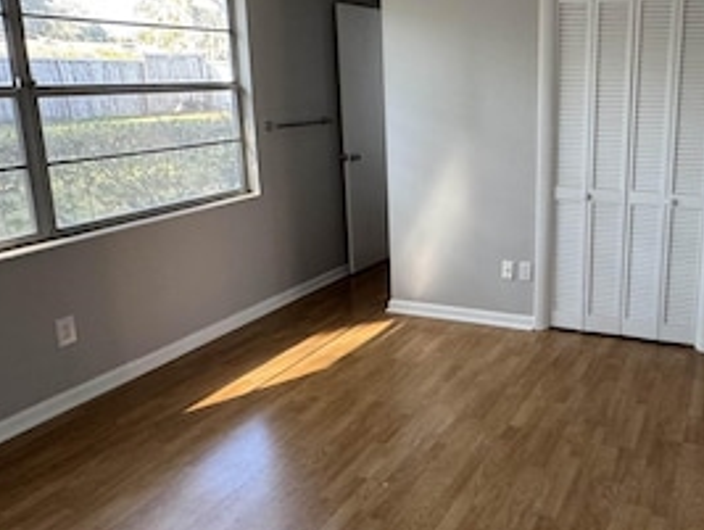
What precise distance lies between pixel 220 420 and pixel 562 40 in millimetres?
2517

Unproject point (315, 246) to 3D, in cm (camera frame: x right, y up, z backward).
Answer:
(-18, 14, -488)

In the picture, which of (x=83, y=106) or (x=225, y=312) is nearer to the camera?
(x=83, y=106)

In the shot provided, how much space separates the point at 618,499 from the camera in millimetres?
2282

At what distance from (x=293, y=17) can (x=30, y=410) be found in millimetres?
2639

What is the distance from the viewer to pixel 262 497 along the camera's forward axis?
2.59 metres

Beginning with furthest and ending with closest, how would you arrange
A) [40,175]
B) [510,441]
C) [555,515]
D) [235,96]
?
1. [235,96]
2. [40,175]
3. [510,441]
4. [555,515]

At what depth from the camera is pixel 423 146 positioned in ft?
13.0

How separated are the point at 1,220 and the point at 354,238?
2.48 m

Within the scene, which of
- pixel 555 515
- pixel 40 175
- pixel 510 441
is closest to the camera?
pixel 555 515

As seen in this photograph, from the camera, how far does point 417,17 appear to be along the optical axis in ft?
12.2

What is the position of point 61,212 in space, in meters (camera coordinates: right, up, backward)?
(-1.21, 0.25, -3.40)

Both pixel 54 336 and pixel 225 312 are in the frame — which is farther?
pixel 225 312

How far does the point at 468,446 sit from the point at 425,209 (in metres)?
1.71

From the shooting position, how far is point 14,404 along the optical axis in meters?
3.26

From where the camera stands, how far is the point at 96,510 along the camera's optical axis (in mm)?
2655

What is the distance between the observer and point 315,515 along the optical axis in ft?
8.02

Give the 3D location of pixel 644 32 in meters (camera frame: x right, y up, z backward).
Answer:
(1.52, 1.21, -3.13)

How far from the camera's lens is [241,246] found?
4282 millimetres

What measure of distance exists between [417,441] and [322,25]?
9.93ft

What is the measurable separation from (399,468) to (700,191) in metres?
2.06

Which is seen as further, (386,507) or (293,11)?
(293,11)

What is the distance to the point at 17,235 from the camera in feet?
10.7
